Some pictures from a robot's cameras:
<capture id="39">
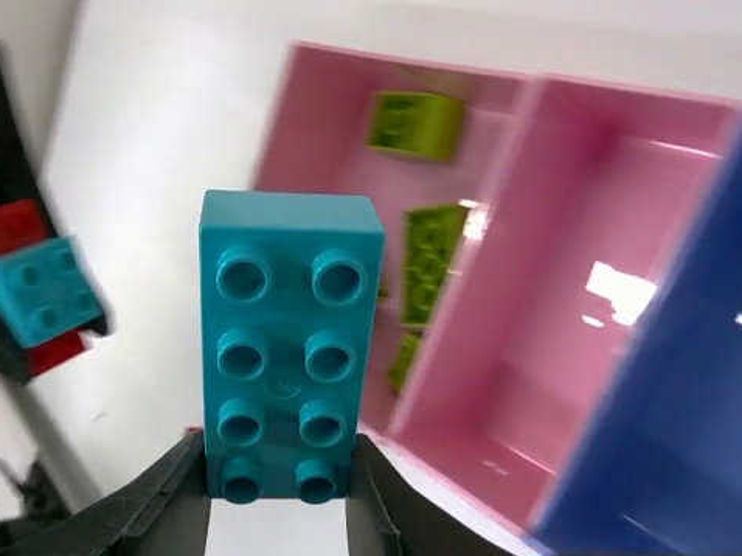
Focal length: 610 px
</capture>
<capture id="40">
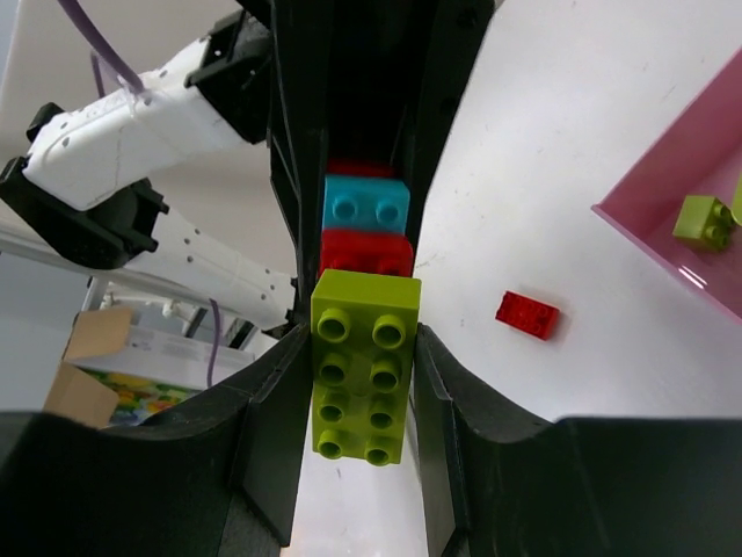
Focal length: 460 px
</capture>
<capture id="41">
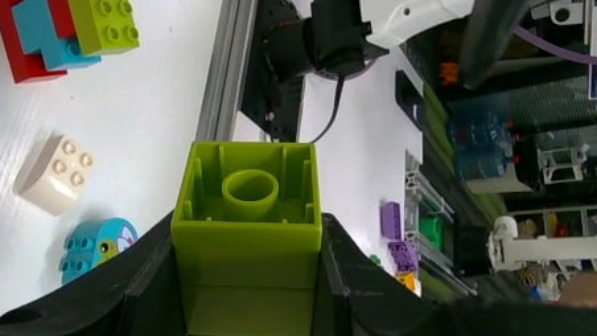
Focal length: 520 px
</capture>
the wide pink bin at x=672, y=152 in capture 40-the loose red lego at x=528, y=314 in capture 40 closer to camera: the wide pink bin
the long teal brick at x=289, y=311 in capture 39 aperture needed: 3.2 cm
